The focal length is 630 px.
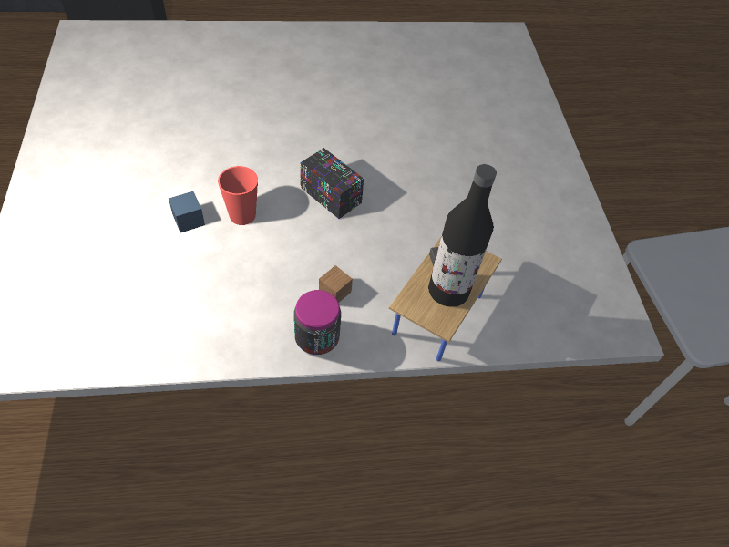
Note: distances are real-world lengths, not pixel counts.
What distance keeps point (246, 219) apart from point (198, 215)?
0.099 meters

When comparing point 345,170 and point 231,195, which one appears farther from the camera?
point 345,170

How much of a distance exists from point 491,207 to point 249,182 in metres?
0.543

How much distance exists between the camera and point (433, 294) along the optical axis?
3.702ft

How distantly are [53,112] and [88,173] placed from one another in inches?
9.26

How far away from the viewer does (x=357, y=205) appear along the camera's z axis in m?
1.404

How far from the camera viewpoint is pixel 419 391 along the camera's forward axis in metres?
2.104

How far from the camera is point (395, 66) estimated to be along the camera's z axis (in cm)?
171.1

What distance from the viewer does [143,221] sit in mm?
1339

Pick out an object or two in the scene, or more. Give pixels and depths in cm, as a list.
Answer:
- cube (187, 211): 129.3 cm
- bottle (464, 242): 98.2 cm
- box (331, 182): 133.3 cm
- cup (240, 202): 128.1 cm

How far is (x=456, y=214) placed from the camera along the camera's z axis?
0.974m

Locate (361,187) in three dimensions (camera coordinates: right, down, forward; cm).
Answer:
(-0.7, -18.6, 136.3)

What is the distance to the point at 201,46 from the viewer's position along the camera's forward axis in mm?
1702

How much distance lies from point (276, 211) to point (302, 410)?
87.4 centimetres

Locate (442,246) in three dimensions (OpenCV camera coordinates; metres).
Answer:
(0.127, -0.044, 1.031)

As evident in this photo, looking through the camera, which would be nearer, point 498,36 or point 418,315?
point 418,315

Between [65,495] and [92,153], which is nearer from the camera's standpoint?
[92,153]

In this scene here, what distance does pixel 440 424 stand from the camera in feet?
6.698
